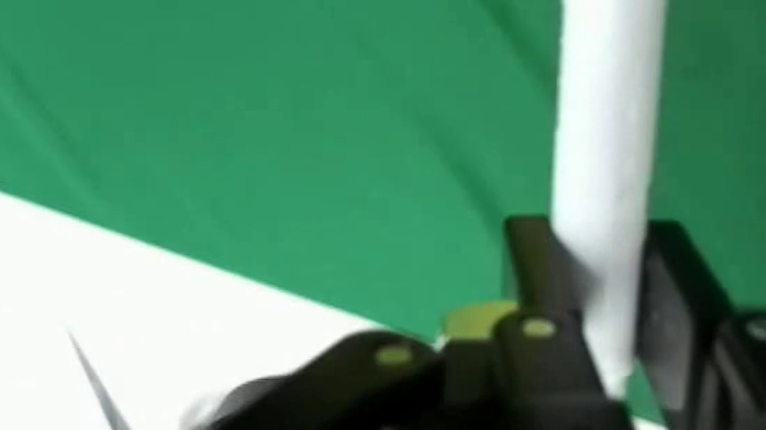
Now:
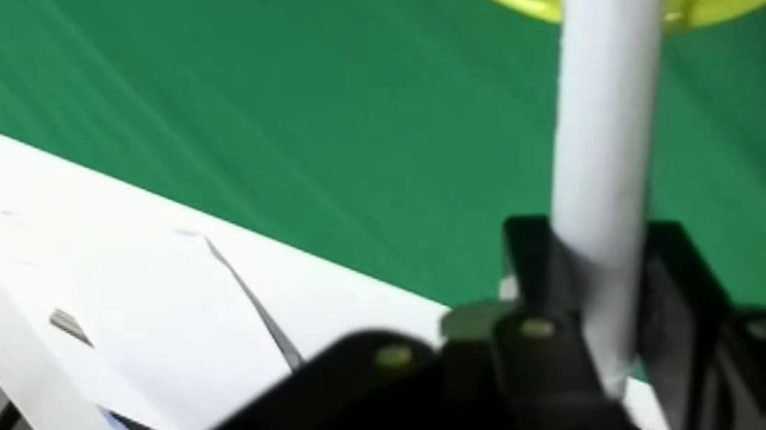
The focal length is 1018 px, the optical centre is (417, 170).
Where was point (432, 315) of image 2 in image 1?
[255, 319]
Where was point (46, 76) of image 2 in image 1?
out of view
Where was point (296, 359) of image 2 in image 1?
[100, 392]
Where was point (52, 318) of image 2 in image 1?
out of view
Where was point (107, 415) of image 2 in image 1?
out of view
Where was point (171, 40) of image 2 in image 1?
[40, 18]
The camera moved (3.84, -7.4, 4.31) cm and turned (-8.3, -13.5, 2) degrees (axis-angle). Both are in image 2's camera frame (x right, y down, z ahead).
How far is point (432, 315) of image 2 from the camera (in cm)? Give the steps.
Match in image 1: (255, 319)
Lens distortion: small
Corrected for the turn = (255, 319) rotated by (8.3, 13.5, -2) degrees = (500, 170)
Shift in y = 170 − 315 = -145 px
Pixels from centre = 170 − 170 = 0 px
Depth = (focal length × move down − pixels from centre × move ahead) ÷ shift = (1018 × (-7.4) − 0 × 4.31) ÷ (-145) = (-7533.2 − 0) ÷ (-145) = -7533.2 ÷ (-145) = 52.0 cm
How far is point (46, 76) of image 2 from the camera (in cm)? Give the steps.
Match in image 1: out of view, so can't triangulate
Depth by eye ≈ 47.2 cm
